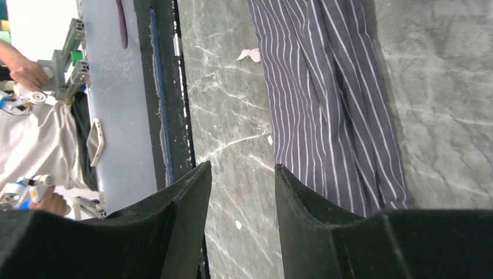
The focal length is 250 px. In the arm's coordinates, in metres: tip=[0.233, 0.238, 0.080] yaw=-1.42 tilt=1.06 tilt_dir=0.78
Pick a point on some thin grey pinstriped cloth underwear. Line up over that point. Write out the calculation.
Thin grey pinstriped cloth underwear: at (336, 147)
Where the gripper would land: (311, 156)
Offset right in the picture ≈ 0.025 m
Offset up in the picture ≈ 0.009 m
Picture right, in the arm's axes = (cos(yaw), sin(yaw)) = (cos(-1.42), sin(-1.42)) = (0.150, -0.989)
Picture up, in the arm's axes = (-sin(yaw), cos(yaw)) = (0.989, 0.150)
Move = offset right * picture right + offset up * picture up = 0.025 * (0.150, -0.989) + 0.009 * (0.989, 0.150) = (0.013, -0.023) m
Goal = tip + move = (0.233, 0.238) + (0.013, -0.023) = (0.246, 0.215) m
Length of the move = sqrt(0.013^2 + (-0.023)^2) = 0.026 m
Lined up before the move (within 0.02 m)? 0.026 >= 0.02, so no
